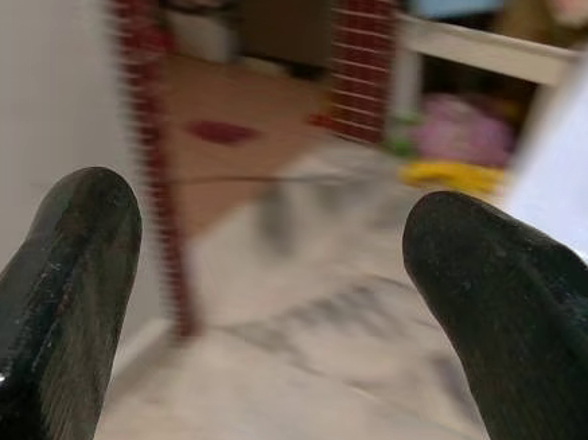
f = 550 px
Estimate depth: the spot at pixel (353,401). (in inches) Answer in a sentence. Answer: I'd say 39.3 inches.
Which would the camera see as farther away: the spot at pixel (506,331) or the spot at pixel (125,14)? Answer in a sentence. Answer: The spot at pixel (125,14) is the farther one.
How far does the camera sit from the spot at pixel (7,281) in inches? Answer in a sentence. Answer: It's about 2.5 inches away.
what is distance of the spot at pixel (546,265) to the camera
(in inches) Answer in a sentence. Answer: Its depth is about 2.9 inches.
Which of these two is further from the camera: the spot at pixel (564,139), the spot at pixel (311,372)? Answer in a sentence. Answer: The spot at pixel (311,372) is more distant.
